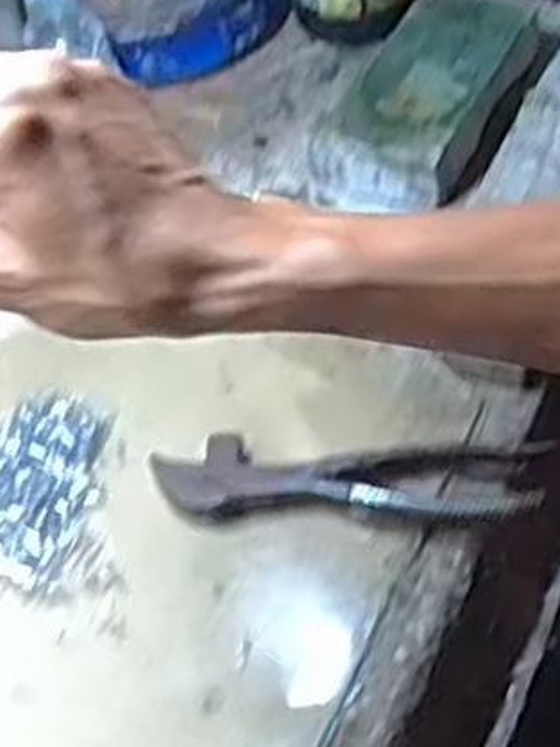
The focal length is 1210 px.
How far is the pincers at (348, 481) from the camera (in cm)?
57.3
